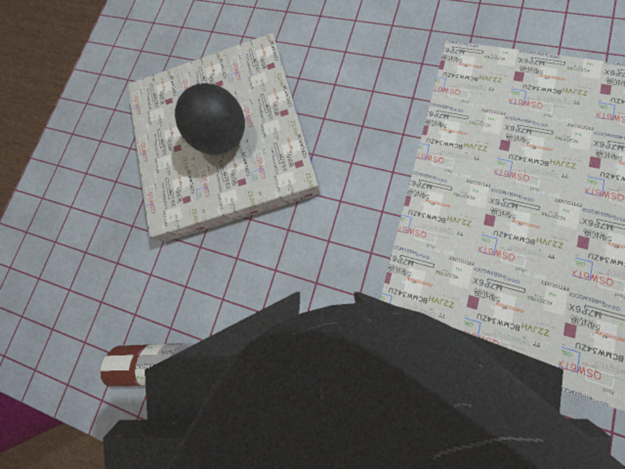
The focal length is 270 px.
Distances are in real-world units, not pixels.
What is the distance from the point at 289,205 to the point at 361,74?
0.518 feet

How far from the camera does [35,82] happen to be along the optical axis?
1351mm

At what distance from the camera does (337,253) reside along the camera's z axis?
251 mm

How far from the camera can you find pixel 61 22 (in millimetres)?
1407

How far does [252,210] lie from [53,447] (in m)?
1.419

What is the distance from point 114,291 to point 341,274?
0.227 metres

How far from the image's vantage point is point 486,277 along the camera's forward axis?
231mm

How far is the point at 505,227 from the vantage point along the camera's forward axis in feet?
0.777

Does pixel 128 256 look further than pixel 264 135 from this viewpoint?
Yes

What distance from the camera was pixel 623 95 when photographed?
245 millimetres

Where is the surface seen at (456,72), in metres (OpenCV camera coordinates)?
(0.143, -0.161, 0.270)

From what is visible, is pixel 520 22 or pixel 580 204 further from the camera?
pixel 520 22

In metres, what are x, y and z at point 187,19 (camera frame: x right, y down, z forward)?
(-0.150, -0.260, 0.327)

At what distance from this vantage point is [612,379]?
0.207 meters

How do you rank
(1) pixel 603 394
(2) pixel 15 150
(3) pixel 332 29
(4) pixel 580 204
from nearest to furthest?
(1) pixel 603 394
(4) pixel 580 204
(3) pixel 332 29
(2) pixel 15 150

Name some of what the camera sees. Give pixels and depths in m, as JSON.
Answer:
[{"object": "battery", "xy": [134, 362], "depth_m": 0.223}, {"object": "ball", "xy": [209, 118], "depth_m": 0.209}, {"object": "box", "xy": [232, 177], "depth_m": 0.253}]

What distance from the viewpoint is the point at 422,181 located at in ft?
0.832

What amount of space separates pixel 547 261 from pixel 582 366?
0.272 ft
